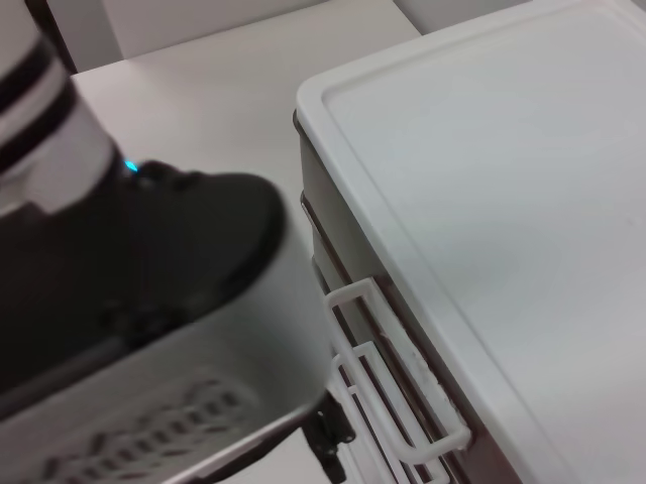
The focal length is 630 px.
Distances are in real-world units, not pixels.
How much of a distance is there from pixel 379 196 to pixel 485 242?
0.056 metres

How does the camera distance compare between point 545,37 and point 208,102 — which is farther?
point 208,102

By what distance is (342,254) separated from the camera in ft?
1.221

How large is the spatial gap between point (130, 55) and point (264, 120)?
21.9cm

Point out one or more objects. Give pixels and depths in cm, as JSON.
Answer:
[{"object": "flat white lid", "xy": [526, 180], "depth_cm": 31.9}]

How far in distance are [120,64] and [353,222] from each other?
22.88 inches

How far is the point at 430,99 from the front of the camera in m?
0.353

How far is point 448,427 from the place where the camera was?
0.939 ft

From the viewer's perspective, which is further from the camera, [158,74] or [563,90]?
[158,74]

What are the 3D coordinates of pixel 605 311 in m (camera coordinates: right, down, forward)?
(0.130, 0.033, 0.276)

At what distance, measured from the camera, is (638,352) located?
0.868 feet

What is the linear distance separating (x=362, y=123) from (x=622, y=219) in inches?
5.43

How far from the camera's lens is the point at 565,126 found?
34.0cm

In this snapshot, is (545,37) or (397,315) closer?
(397,315)

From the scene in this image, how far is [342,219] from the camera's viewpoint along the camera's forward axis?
353mm

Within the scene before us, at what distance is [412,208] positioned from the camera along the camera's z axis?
0.309 meters

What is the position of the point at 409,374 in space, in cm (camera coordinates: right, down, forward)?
(5.1, 6.9, 31.2)

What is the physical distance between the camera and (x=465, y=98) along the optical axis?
1.158ft
